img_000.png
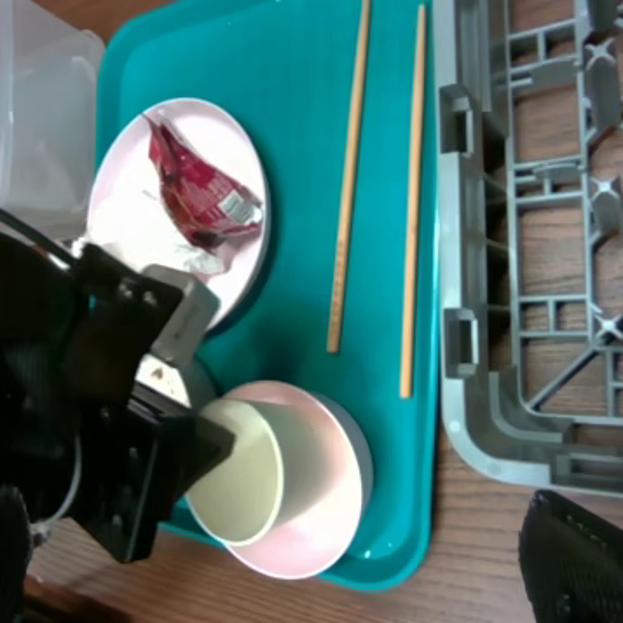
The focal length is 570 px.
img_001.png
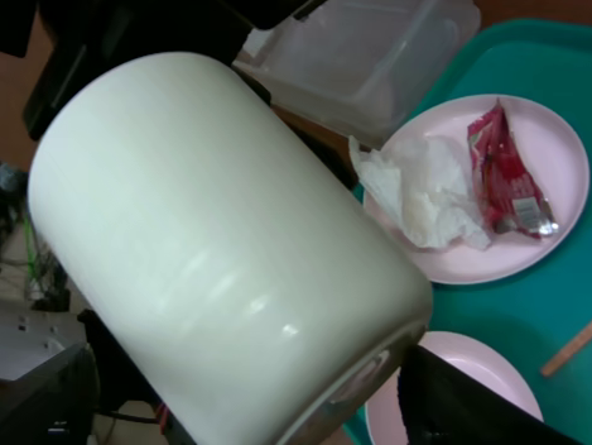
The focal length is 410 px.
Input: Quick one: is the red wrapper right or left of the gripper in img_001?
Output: right
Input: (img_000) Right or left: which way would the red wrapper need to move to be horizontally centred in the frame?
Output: right
